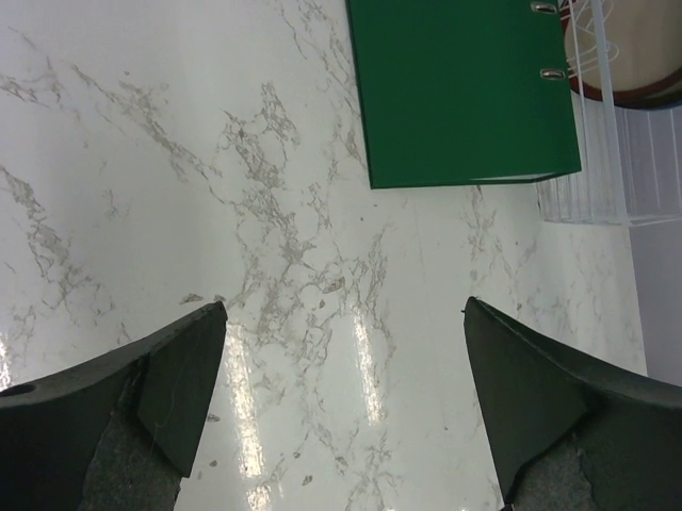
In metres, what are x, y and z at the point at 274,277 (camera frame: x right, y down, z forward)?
(-0.061, 0.017, 0.350)

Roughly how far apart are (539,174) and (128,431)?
1.647ft

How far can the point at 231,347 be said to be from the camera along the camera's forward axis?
326mm

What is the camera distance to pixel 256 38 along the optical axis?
35.5 centimetres

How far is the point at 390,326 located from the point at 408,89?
0.793 feet

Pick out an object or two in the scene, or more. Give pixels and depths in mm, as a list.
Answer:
- beige plate [629, 44]: 565 mm

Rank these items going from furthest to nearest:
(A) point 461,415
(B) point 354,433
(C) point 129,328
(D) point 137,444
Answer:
(A) point 461,415 > (B) point 354,433 > (C) point 129,328 > (D) point 137,444

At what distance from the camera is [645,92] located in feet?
1.873

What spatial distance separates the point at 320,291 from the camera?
1.226ft

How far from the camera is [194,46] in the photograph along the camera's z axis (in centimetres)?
32.5

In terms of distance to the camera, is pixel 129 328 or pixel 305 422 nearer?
pixel 129 328

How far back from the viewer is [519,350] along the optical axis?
0.325 ft

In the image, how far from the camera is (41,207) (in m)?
0.263

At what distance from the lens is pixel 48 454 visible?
0.206 ft

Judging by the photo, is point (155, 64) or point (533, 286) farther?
point (533, 286)

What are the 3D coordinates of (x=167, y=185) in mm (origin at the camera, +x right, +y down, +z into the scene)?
(-132, -53, 307)

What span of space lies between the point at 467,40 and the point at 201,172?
32.5 cm

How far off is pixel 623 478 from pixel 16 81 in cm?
35.1
